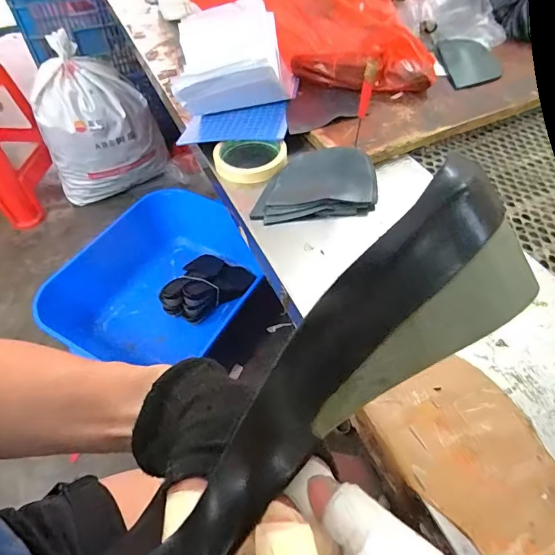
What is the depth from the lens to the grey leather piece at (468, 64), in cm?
61.5
